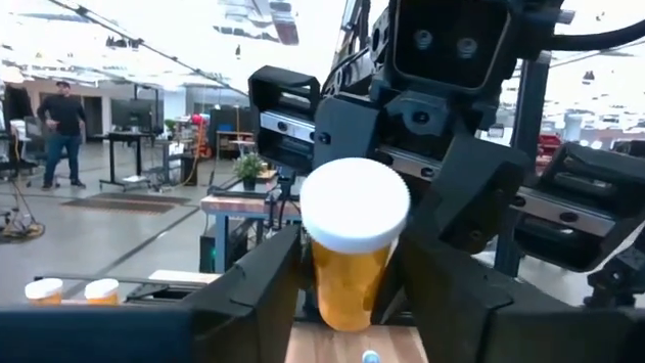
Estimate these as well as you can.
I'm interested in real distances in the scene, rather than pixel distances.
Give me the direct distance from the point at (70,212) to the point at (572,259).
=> 4.76 meters
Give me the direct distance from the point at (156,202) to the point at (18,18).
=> 2.96 meters
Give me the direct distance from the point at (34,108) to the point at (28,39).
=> 1.01 meters
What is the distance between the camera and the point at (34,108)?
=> 4.17 meters
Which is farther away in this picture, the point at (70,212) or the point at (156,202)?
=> the point at (156,202)
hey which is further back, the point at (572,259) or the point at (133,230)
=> the point at (133,230)
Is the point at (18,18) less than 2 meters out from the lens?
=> no
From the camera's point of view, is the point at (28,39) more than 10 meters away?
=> no
